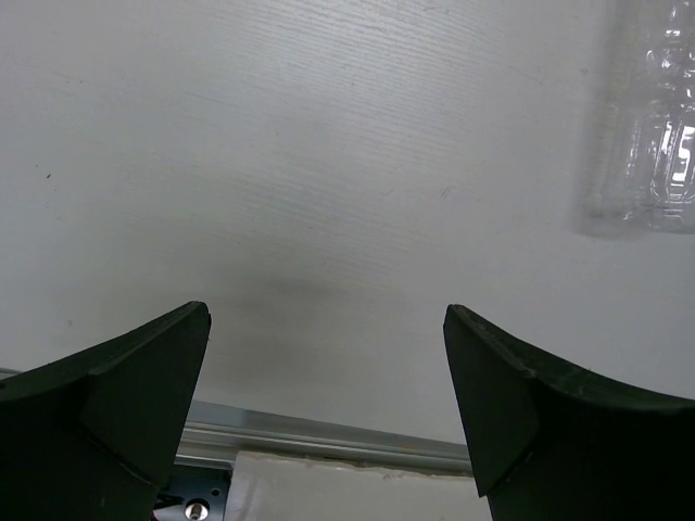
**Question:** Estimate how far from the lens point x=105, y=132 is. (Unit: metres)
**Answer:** About 0.265 m from the camera.

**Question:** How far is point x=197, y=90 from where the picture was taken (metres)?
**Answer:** Depth: 0.263 m.

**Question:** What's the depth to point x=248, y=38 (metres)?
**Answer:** It's about 0.257 m away.

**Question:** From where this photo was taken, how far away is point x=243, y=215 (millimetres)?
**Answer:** Around 289 mm.

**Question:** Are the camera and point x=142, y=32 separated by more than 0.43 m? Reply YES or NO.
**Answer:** NO.

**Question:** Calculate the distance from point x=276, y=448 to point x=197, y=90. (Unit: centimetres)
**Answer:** The distance is about 27.7 cm.

